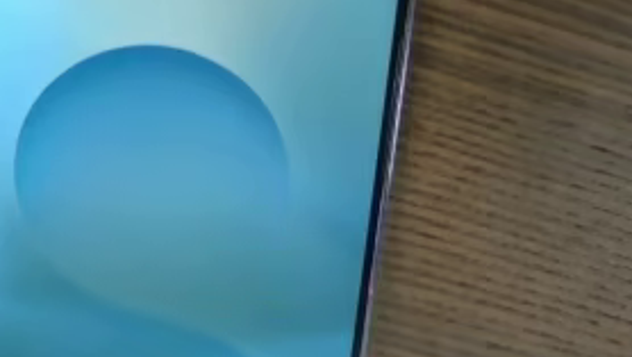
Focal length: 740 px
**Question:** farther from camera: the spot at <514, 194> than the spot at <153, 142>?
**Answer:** Yes.

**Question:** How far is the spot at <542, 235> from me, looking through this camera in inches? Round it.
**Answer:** 5

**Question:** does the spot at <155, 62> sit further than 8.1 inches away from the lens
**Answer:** No.

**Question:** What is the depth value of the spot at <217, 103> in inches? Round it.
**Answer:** 4

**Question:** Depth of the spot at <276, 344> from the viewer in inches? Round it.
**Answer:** 5

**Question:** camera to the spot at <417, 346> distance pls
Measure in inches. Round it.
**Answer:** 5

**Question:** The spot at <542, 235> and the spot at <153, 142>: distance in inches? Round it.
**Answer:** 3

